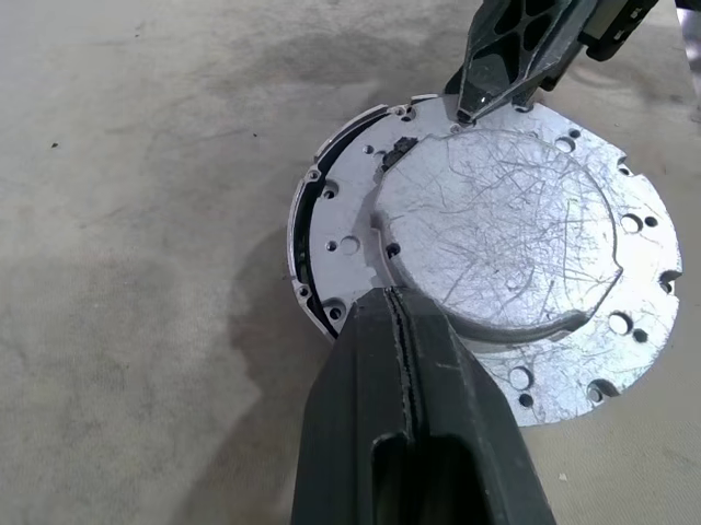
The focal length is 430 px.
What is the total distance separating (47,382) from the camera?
0.402 feet

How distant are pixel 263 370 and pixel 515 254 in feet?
0.253

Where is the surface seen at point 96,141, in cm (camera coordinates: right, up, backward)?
(-10.5, 5.0, -17.5)

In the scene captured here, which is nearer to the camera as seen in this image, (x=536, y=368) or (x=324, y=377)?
(x=324, y=377)

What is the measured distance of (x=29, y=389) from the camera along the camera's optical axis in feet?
0.397

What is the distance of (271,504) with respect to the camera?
0.109 metres

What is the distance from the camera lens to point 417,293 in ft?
0.313

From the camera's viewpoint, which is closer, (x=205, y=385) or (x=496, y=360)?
(x=496, y=360)

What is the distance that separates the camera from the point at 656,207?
0.114 metres

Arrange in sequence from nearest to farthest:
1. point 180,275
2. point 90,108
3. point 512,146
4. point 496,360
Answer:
1. point 496,360
2. point 512,146
3. point 180,275
4. point 90,108

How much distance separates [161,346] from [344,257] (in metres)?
0.064

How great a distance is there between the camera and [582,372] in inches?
3.83

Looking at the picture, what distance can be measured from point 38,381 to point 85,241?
0.162 feet

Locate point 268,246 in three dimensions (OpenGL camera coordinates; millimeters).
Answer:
(-29, 6, -150)

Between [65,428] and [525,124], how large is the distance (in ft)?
0.503

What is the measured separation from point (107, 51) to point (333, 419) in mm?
227

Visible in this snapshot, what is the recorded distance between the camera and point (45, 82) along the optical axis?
19.4 cm

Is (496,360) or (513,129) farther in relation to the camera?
(513,129)

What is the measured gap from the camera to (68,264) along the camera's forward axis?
0.143 meters

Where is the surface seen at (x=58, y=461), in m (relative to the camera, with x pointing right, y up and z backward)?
(-0.077, -0.052, -0.112)

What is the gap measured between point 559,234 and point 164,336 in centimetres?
11.5

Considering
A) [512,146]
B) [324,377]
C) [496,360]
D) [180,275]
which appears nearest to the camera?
[324,377]

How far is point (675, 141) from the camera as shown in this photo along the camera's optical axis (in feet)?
0.627
